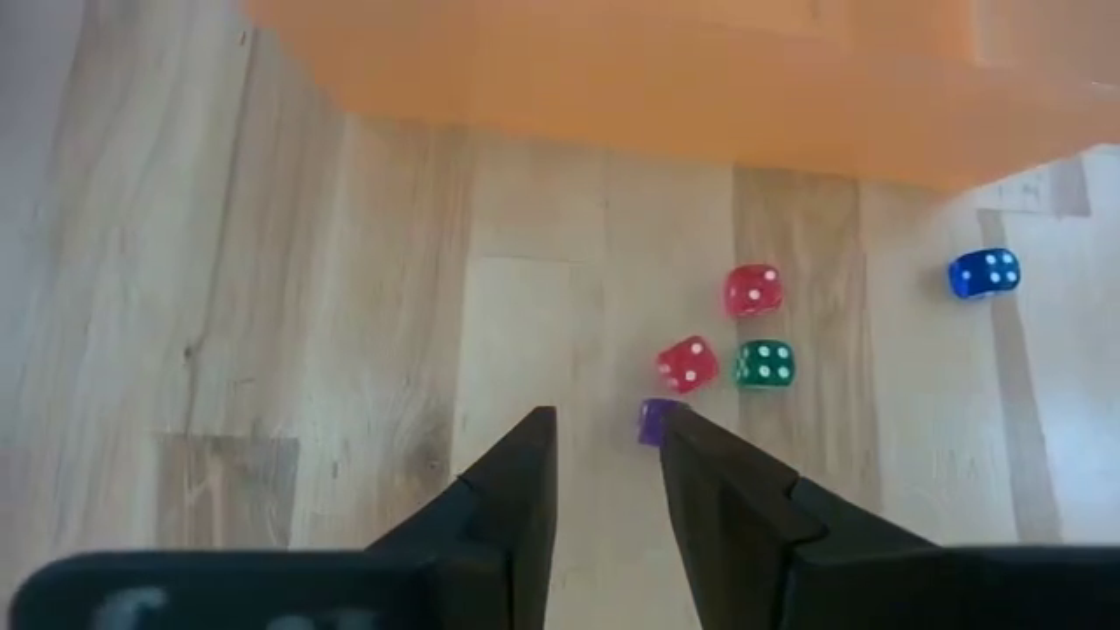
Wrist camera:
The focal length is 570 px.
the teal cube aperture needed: 0.7 inches
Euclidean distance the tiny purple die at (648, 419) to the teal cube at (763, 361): 1.5 inches
